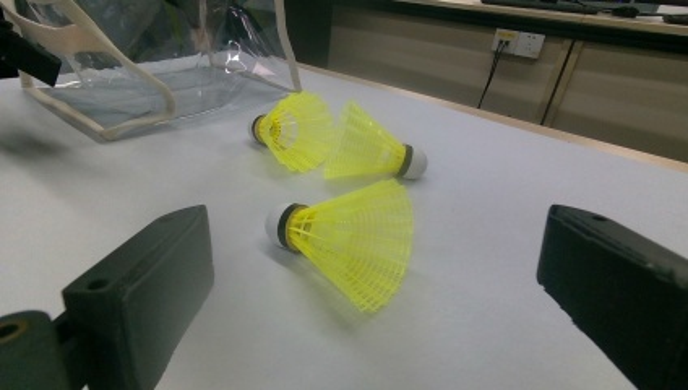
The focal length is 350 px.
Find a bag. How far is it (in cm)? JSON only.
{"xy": [141, 36], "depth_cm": 36.9}
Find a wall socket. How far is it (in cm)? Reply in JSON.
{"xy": [526, 43], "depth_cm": 130.4}
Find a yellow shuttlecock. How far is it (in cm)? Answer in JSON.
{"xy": [365, 212], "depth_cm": 18.8}
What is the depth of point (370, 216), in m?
0.191
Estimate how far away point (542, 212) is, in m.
0.264
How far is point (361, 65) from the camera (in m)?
1.737
